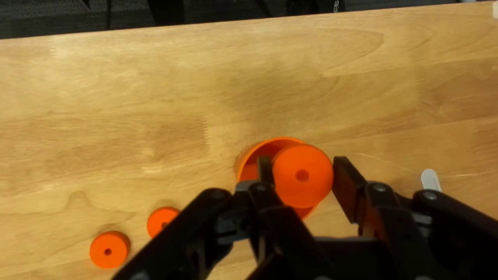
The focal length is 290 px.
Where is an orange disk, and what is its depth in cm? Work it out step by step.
Location: (109, 247)
Edge pixels: (90, 249), (129, 249)
Apparent span = 129 - 90 = 39 px
Actual span ≈ 3.7 cm
Depth = focal length * actual span / apparent span = 290 * 3.7 / 39 = 27.5 cm
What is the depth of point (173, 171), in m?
0.303
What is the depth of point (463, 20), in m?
0.363
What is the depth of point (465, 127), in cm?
37.4
